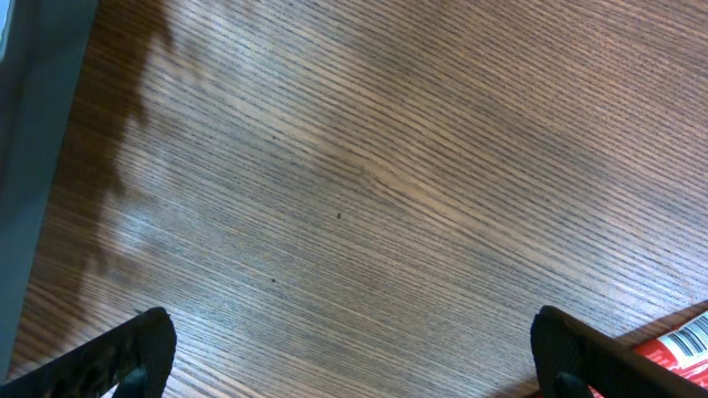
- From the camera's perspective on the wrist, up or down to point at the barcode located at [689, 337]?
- down
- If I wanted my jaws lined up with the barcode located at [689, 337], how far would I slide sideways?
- right by 5.8 inches
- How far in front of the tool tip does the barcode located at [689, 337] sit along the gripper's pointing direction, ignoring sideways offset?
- about 1.7 inches
